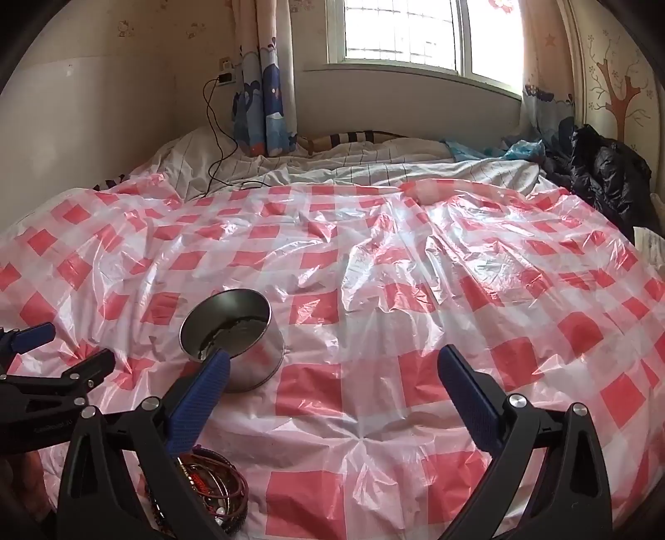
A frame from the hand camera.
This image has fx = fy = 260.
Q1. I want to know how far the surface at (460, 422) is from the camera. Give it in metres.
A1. 0.160

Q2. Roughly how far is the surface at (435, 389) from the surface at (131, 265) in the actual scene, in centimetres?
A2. 49.5

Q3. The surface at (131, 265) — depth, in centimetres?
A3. 35.6

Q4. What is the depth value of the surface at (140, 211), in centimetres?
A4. 45.9

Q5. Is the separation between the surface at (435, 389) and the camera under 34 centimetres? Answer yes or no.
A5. Yes

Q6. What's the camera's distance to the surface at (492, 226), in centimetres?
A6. 45.0

